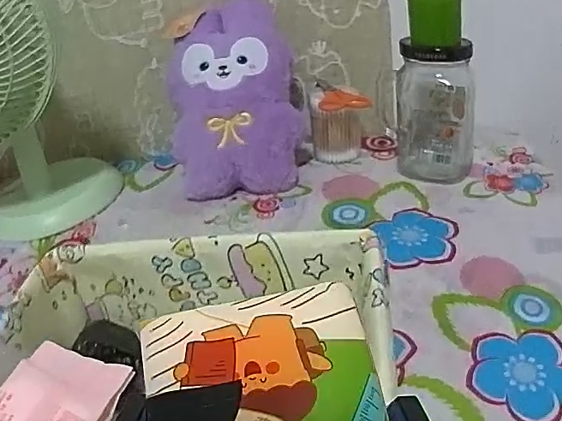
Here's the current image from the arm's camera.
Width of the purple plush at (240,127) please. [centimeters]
12.3 centimeters
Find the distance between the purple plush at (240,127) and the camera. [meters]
0.507 meters
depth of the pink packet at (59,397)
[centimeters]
14.1 centimeters
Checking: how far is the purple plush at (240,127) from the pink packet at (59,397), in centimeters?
40.9 centimeters
